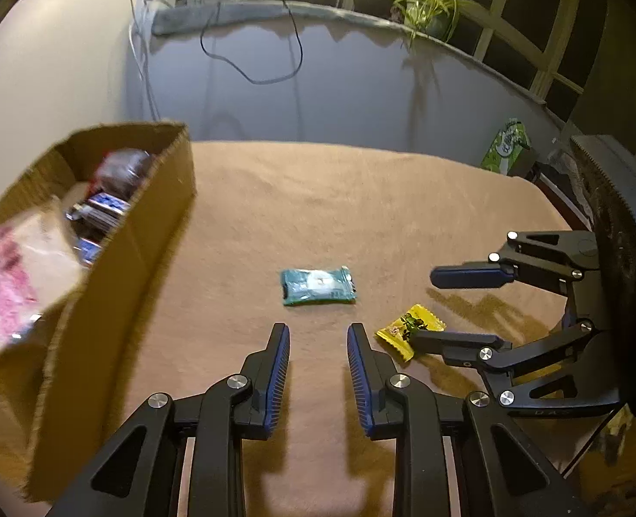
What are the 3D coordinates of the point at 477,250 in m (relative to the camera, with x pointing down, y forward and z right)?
(-0.008, 0.204, 0.141)

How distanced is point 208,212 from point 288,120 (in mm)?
525

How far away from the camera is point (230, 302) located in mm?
141

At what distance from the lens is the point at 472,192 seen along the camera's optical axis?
0.26m

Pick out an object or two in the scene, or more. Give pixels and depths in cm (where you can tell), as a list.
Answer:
- black cable [301, 49]
- yellow packet [405, 328]: 14.7 cm
- cardboard box [121, 251]: 10.1 cm
- green bag [507, 145]: 62.2 cm
- teal snack packet [318, 286]: 15.6 cm

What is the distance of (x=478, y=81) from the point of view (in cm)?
52.7

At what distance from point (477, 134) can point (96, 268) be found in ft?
3.08

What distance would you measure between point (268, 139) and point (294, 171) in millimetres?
476

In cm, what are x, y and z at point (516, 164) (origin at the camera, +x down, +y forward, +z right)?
(-30.6, 63.1, 63.8)

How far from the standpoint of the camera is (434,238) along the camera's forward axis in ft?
0.67

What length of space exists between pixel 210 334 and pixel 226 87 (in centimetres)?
58.6

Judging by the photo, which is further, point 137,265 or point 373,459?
point 137,265

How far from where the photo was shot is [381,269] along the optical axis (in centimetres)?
18.0

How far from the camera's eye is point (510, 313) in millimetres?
176

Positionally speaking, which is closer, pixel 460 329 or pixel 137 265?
pixel 137 265

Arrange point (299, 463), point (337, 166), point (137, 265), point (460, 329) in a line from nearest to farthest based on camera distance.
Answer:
point (299, 463) < point (137, 265) < point (460, 329) < point (337, 166)

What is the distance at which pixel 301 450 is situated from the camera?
97 mm

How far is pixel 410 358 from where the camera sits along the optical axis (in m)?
0.14
